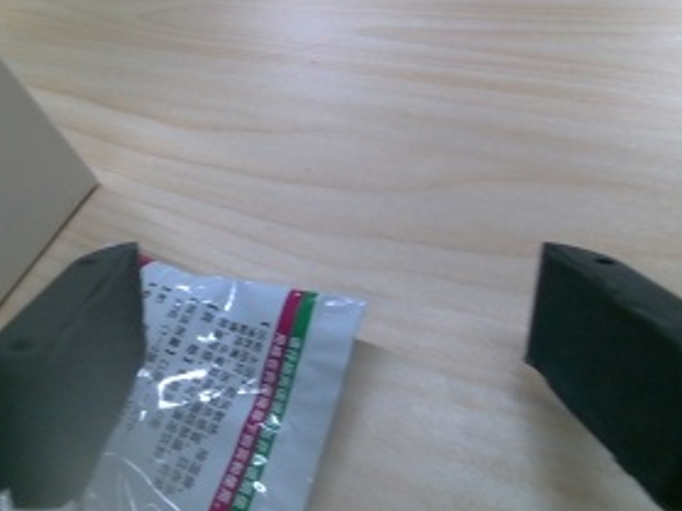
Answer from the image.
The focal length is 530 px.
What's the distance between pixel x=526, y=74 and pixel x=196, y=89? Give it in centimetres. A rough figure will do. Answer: 11 cm
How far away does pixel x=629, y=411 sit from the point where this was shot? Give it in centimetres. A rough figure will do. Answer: 8 cm
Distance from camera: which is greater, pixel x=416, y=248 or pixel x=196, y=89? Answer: pixel x=196, y=89
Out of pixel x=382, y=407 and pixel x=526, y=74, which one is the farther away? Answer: pixel x=526, y=74
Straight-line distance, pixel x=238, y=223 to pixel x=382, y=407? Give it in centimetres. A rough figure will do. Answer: 6 cm
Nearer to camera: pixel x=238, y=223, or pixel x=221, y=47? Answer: pixel x=238, y=223
